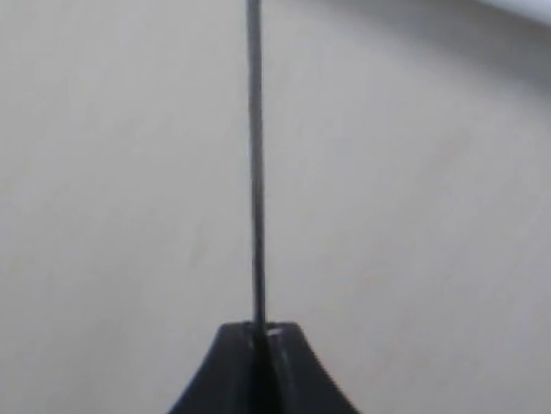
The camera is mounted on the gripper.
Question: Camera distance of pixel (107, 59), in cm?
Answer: about 24.4cm

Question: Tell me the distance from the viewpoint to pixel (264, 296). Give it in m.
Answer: about 0.190m

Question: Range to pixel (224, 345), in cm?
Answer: about 10.3cm

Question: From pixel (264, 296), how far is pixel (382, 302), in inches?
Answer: about 1.5in

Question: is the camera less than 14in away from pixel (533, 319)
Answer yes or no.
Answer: yes

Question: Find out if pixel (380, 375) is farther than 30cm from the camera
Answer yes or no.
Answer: no

